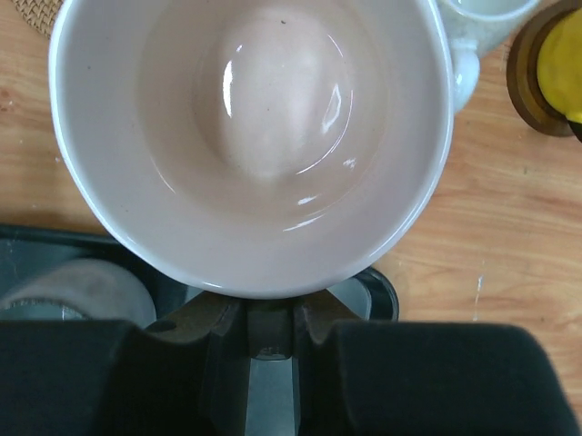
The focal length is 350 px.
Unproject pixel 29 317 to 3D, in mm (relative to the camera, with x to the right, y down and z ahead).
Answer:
(-139, 55, 187)

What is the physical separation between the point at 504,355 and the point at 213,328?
54 mm

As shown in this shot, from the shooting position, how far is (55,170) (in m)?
0.27

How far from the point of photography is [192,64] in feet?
0.41

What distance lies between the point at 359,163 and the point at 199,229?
0.180 ft

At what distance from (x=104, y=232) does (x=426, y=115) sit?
0.26 metres

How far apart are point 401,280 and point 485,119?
0.495 ft

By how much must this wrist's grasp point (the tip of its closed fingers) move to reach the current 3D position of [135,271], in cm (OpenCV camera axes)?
(-11.3, 2.4, 12.5)

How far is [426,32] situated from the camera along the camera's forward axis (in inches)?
3.38

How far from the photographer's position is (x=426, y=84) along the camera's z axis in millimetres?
92

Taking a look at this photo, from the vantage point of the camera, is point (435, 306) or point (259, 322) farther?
point (435, 306)

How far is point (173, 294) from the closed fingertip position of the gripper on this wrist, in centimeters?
16.3

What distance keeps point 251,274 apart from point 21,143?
26.0 cm

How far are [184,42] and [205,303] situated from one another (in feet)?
0.28

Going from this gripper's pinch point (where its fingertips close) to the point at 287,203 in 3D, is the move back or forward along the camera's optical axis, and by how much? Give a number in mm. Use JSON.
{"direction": "back", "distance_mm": 29}

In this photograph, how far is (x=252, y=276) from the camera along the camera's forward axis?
0.10 m

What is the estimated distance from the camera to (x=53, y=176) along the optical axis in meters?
0.27

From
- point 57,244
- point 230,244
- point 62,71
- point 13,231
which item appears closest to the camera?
point 62,71

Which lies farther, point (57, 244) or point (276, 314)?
point (57, 244)

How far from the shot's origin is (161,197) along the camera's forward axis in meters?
0.11

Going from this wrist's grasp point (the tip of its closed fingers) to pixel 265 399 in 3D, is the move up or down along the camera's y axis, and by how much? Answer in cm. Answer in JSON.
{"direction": "down", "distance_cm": 3.8}

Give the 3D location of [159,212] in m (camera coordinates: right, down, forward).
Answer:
(-0.037, -0.001, 0.103)

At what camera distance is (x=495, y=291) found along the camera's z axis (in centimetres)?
30.8

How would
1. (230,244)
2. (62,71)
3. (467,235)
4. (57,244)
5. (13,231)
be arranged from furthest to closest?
(467,235) → (57,244) → (13,231) → (230,244) → (62,71)

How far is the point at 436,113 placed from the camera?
0.09 meters

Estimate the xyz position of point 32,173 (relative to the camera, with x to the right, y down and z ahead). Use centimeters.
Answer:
(-19.3, -3.2, 26.4)

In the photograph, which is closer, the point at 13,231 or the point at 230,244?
the point at 230,244
